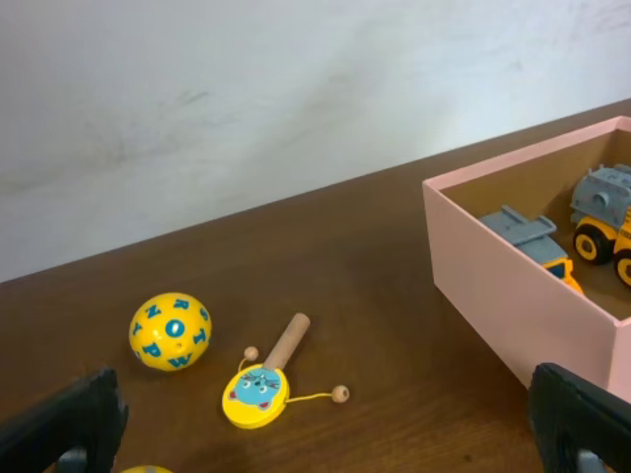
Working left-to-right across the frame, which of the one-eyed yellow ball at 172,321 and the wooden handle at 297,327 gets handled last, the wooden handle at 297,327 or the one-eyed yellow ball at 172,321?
the wooden handle
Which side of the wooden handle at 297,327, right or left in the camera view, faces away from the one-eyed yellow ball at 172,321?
right
